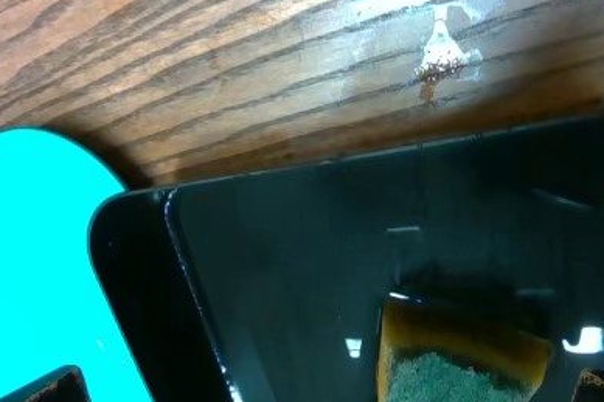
How much further along its pointing direction must the tool tip go to reach the level of the black tray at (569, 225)?
69 millimetres
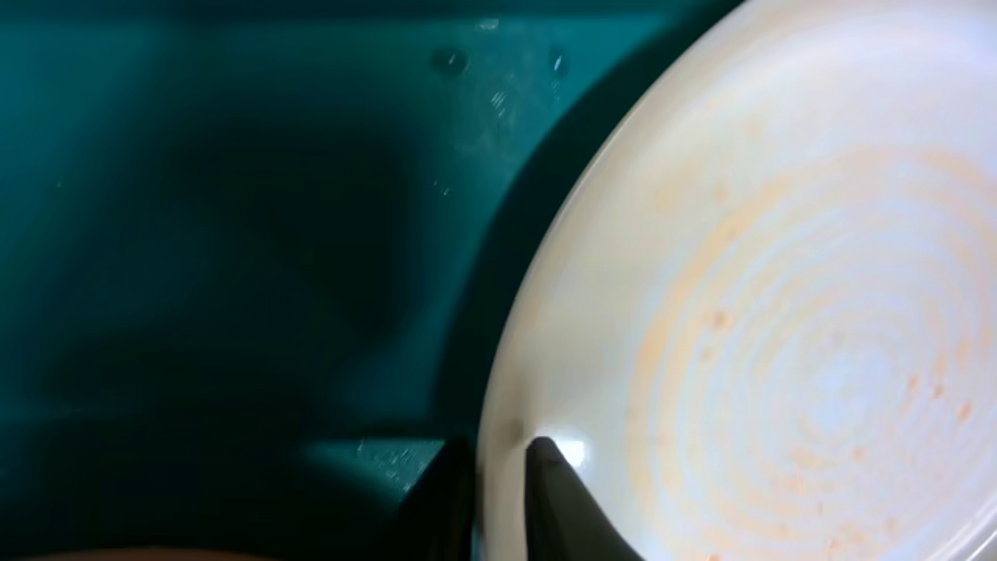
How much further along its pointing direction must the tool tip go to reach the level of the plate at (745, 360)?
28 millimetres
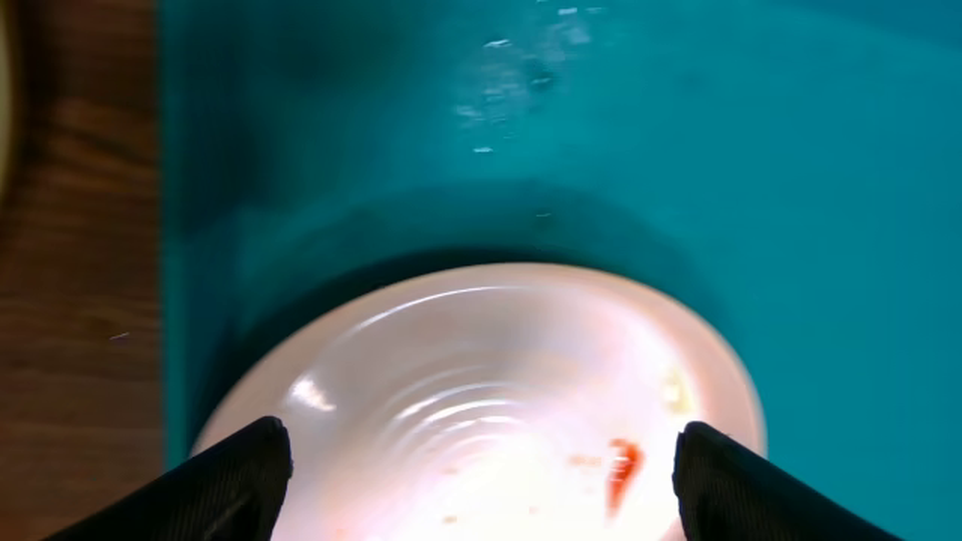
How much further along its pointing direction must the tool tip go to reach the level of the plate at (459, 391)?
54 millimetres
